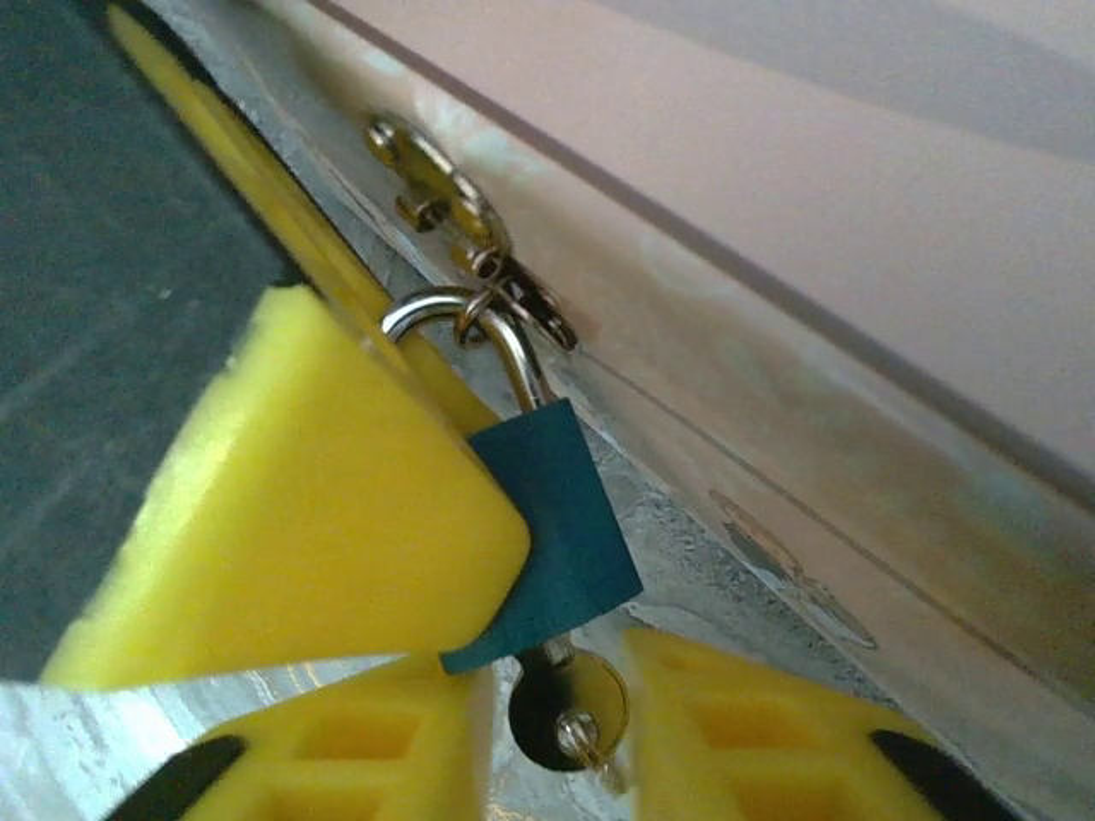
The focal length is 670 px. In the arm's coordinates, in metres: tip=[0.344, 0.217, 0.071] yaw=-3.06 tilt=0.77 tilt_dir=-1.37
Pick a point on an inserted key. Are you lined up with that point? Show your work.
Inserted key: at (567, 705)
Going straight down, the gripper lands at: (557, 664)
Error right in the picture ≈ 0.002 m
Error up in the picture ≈ -0.004 m
Picture right, in the arm's axes = (cos(yaw), sin(yaw)) = (cos(-3.06), sin(-3.06)) = (-0.997, -0.082)
Picture up, in the arm's axes = (-sin(yaw), cos(yaw)) = (0.082, -0.997)
Move = error right * picture right + error up * picture up = 0.002 * (-0.997, -0.082) + (-0.004) * (0.082, -0.997) = (-0.002, 0.004) m
New position = tip + move = (0.344, 0.217) + (-0.002, 0.004) = (0.342, 0.221) m
Length of the move = sqrt((-0.002)^2 + 0.004^2) = 0.004 m
Lined up (within 0.02 m)? 0.004 < 0.02, so yes
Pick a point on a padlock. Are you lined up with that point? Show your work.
Padlock: at (548, 513)
Going straight down, the gripper lands at: (557, 664)
Error right in the picture ≈ 0.002 m
Error up in the picture ≈ 0.017 m
Picture right, in the arm's axes = (cos(yaw), sin(yaw)) = (cos(-3.06), sin(-3.06)) = (-0.997, -0.082)
Picture up, in the arm's axes = (-sin(yaw), cos(yaw)) = (0.082, -0.997)
Move = error right * picture right + error up * picture up = 0.002 * (-0.997, -0.082) + 0.017 * (0.082, -0.997) = (-0.001, -0.017) m
New position = tip + move = (0.344, 0.217) + (-0.001, -0.017) = (0.343, 0.200) m
Length of the move = sqrt((-0.001)^2 + (-0.017)^2) = 0.017 m
Lined up (within 0.02 m)? 0.017 < 0.02, so yes
